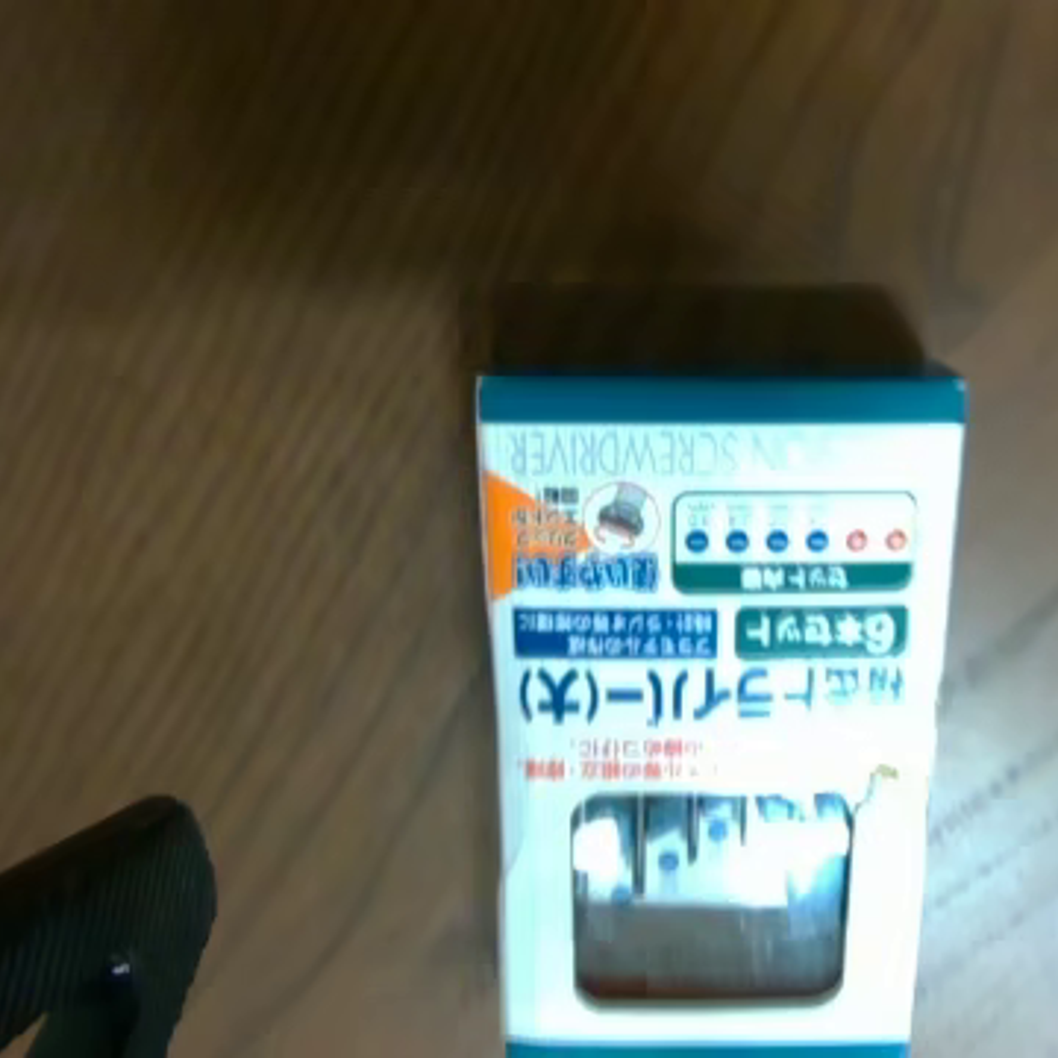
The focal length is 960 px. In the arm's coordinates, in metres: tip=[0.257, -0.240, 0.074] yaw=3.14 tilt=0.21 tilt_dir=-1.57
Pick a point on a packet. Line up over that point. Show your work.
Packet: at (709, 706)
Where the gripper would land: (639, 664)
Offset right in the image ~ 0.011 m
Offset up in the image ~ -0.007 m
Image right, in the arm's axes = (cos(yaw), sin(yaw)) = (cos(3.14), sin(3.14)) = (-1.000, 0.002)
Image up, in the arm's axes = (-sin(yaw), cos(yaw)) = (-0.002, -1.000)
Move = offset right * image right + offset up * image up = 0.011 * (-1.000, 0.002) + (-0.007) * (-0.002, -1.000) = (-0.011, 0.007) m
New position = tip + move = (0.257, -0.240) + (-0.011, 0.007) = (0.246, -0.233) m
Length of the move = sqrt((-0.011)**2 + 0.007**2) = 0.013 m
Lined up already (within 0.02 m)? 0.013 < 0.02, so yes
